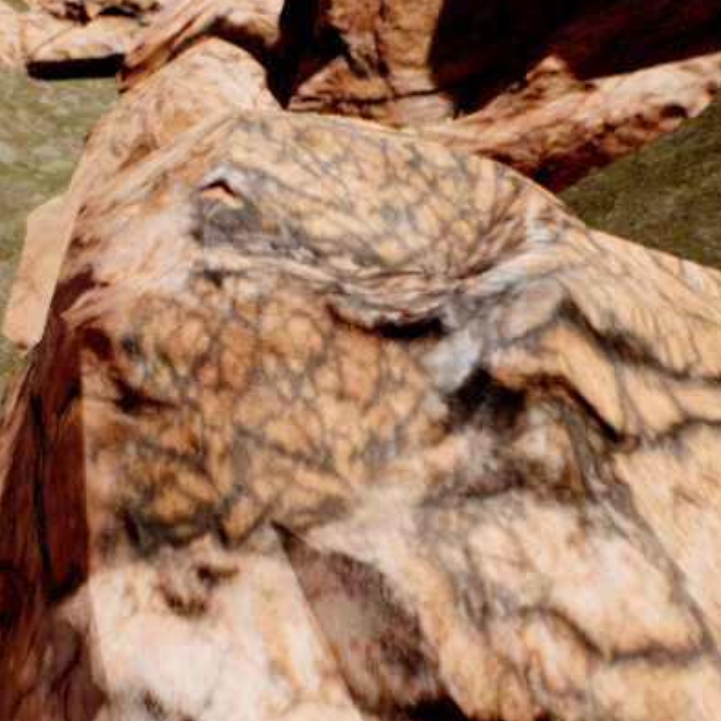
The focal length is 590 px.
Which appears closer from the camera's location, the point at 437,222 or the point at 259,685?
the point at 259,685

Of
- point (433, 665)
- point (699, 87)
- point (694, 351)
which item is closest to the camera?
point (433, 665)

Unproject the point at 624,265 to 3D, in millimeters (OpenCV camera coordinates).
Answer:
(2468, -881, 6004)

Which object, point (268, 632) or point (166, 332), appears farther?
point (166, 332)

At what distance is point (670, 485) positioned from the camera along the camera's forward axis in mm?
4218

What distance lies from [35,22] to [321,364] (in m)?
21.3

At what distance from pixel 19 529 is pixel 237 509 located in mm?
3427

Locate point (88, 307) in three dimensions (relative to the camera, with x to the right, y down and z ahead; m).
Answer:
(-2.37, -0.46, 4.89)

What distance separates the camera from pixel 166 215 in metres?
5.33

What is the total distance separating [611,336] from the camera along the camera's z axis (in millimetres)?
4663

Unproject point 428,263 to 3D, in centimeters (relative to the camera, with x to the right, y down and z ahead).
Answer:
(63, -93, 592)

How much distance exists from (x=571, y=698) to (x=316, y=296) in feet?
9.49

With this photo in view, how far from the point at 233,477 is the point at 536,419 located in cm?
199

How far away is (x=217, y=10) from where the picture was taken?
1703cm

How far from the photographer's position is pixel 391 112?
14715mm

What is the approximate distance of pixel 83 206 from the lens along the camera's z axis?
7118mm

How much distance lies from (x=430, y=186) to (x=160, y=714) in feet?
17.5

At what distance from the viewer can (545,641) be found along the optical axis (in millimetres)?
3219

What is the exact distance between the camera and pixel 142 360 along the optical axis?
4242 mm

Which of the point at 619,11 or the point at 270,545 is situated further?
the point at 619,11

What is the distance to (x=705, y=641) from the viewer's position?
3478mm

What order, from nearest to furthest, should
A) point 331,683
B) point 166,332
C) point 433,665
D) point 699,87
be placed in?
point 433,665
point 331,683
point 166,332
point 699,87

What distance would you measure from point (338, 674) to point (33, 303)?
11.1 metres
